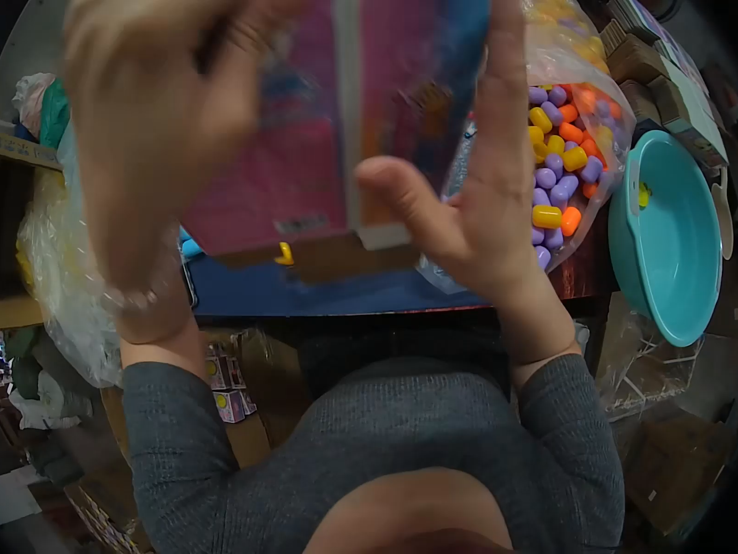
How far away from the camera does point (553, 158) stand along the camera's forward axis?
13.44 inches

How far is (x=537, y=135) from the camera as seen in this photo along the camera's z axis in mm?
361

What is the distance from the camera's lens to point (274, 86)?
9.6cm

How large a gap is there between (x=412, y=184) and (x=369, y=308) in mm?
335

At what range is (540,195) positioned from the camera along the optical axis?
364 millimetres

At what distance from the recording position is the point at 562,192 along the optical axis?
1.132ft

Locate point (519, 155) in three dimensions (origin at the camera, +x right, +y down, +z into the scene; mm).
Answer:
(61, -47, 95)

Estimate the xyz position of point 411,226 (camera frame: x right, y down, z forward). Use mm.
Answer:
(18, -21, 118)

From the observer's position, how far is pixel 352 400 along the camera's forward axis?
0.27 meters

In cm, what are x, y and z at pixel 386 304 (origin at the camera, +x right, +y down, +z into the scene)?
(2.7, 4.2, 43.2)

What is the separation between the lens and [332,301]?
0.44 meters

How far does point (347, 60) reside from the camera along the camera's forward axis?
9.3cm

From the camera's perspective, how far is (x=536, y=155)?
36.5cm
